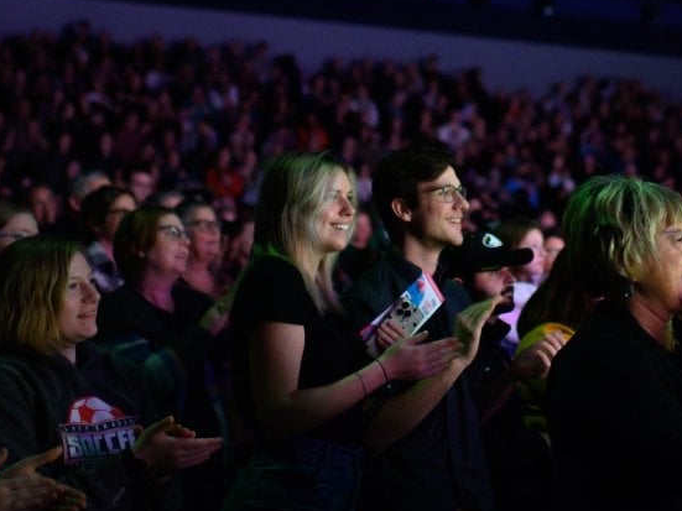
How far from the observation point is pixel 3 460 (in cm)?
208

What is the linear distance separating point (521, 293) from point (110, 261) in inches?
54.9

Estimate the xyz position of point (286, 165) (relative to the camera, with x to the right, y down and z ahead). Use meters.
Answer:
(-0.11, -0.19, 2.67)

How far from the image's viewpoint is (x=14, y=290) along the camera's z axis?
2.73 meters

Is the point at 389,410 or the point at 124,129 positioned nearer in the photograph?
the point at 389,410

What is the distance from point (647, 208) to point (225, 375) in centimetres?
157

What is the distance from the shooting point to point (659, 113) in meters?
15.5

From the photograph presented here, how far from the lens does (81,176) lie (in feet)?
18.1

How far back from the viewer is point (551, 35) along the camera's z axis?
52.6 ft

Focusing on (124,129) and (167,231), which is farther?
(124,129)

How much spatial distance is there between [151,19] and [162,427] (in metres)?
12.1

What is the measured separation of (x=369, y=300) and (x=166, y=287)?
1.24 meters

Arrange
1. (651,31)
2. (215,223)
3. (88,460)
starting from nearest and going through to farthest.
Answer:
(88,460) → (215,223) → (651,31)

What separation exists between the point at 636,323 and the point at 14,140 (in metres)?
8.70

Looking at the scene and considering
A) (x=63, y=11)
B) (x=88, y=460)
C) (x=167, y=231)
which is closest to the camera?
(x=88, y=460)

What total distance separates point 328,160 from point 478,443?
2.46ft

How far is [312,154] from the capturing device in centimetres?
272

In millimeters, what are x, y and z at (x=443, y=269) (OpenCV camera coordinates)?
(241, 32, 2998)

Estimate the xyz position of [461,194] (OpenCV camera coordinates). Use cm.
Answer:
(28, -14, 293)

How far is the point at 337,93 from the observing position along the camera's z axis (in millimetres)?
13354

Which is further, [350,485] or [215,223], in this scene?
[215,223]

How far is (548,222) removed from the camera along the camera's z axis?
27.1 ft

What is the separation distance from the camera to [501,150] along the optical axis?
1301 cm
